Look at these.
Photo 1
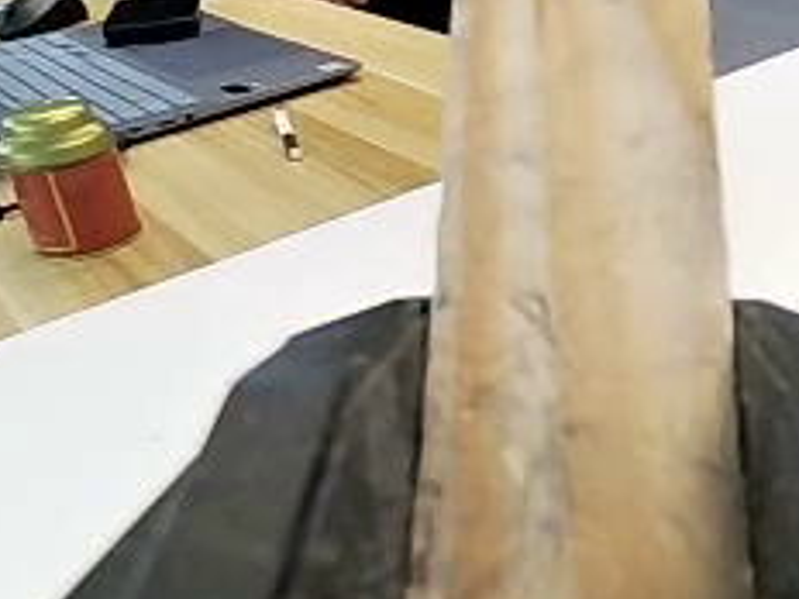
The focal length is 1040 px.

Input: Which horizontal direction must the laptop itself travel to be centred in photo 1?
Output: right
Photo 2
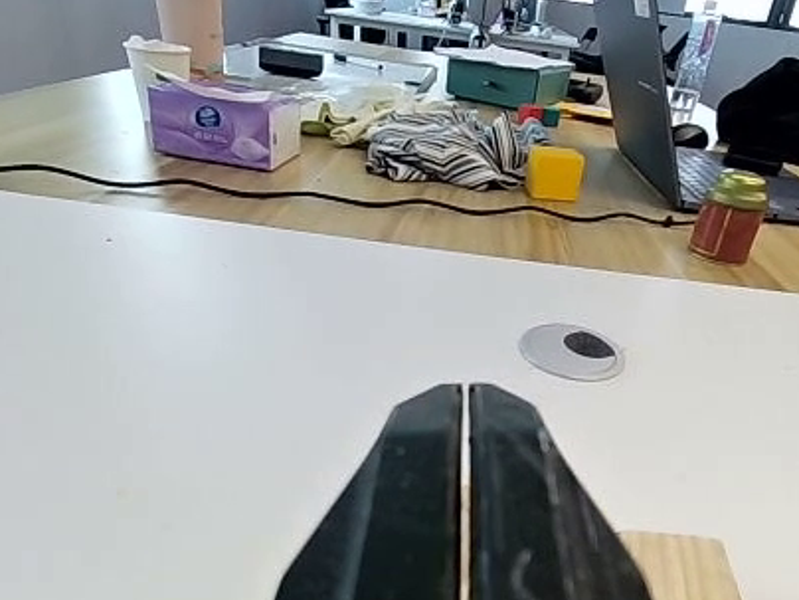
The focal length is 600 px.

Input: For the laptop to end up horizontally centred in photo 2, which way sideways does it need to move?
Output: left
